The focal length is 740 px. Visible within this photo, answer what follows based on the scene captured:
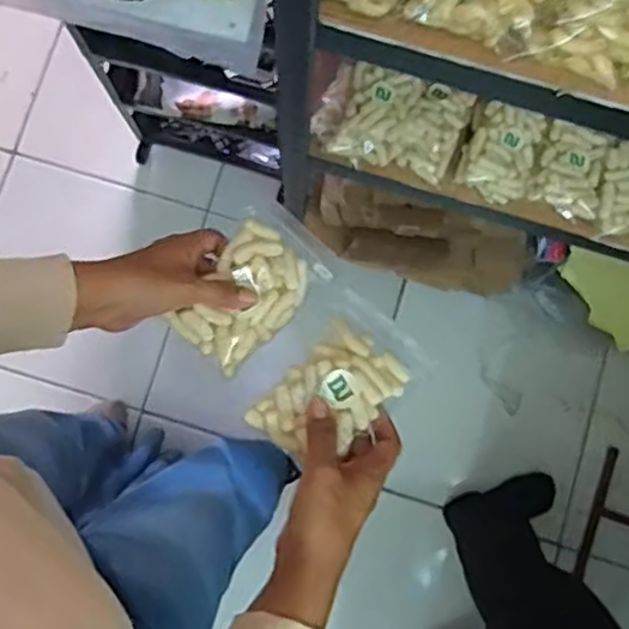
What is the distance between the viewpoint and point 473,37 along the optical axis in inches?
22.00

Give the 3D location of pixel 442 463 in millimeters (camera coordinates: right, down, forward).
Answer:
(227, 262, 1339)

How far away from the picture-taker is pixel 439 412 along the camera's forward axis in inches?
52.62

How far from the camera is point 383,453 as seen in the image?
22.19 inches

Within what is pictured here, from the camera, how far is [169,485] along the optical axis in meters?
0.96

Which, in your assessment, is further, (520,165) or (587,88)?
(520,165)

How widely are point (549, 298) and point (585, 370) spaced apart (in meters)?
0.17

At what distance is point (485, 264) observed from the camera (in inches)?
50.37

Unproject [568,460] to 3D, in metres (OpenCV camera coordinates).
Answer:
(0.453, 0.259, 1.356)

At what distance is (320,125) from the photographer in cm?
89.3

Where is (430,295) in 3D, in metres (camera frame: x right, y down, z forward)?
(0.205, -0.036, 1.315)

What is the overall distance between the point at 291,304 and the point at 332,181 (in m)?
0.51

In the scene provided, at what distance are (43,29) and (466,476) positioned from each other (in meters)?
1.14

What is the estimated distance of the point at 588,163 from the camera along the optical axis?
880 mm

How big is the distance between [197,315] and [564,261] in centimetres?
83.3

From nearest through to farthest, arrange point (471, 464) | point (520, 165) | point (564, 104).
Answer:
point (564, 104), point (520, 165), point (471, 464)

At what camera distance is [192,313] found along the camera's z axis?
0.58m

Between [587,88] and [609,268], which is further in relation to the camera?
[609,268]

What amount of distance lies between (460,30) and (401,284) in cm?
78.5

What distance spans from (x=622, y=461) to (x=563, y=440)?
0.347 feet

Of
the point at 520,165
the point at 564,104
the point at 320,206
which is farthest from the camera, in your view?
the point at 320,206

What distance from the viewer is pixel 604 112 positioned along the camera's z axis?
0.59 meters

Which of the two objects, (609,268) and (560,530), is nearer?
(609,268)
